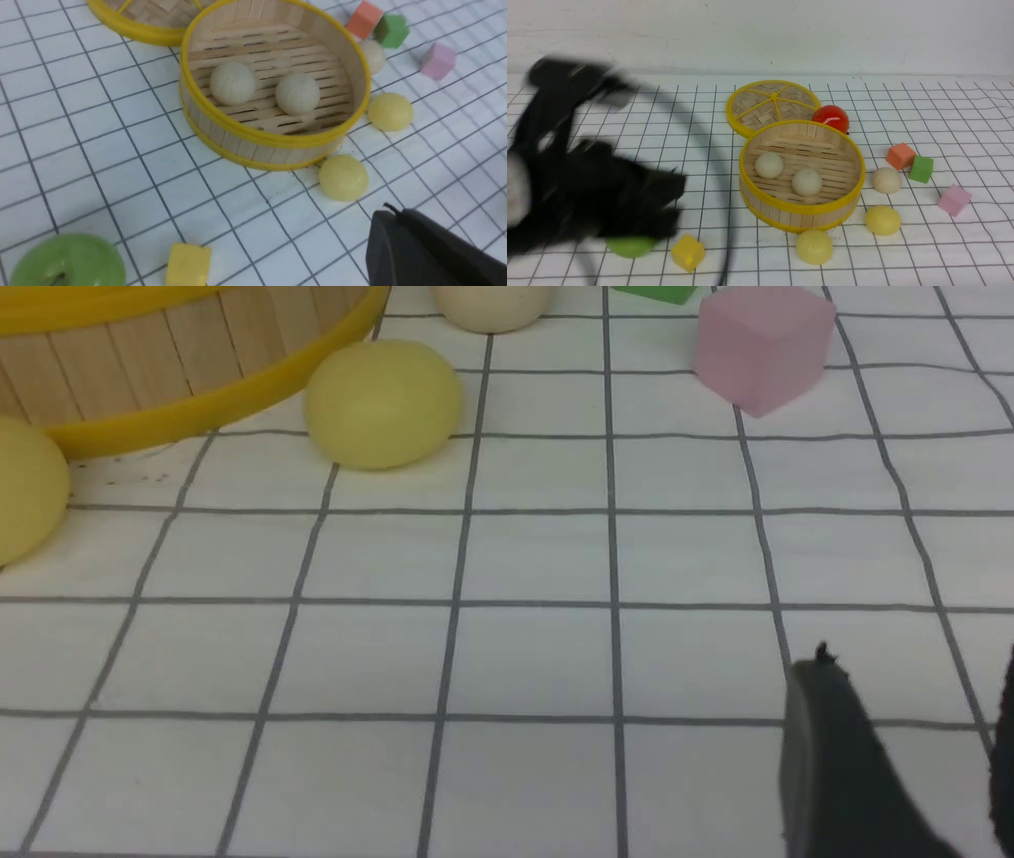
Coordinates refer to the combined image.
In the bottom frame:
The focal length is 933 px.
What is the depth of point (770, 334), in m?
0.319
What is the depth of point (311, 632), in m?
0.279
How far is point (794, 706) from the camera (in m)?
0.101
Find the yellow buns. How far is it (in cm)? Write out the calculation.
Position in the image: (381, 402)
Edges: (304, 413), (463, 395)
Apparent span = sqrt((463 - 304)**2 + (413 - 395)**2) = 160 px
True span ~ 5.4 cm
Distance from the camera = focal length * true span / apparent span = 933 * 5.4 / 160 = 31.5 cm
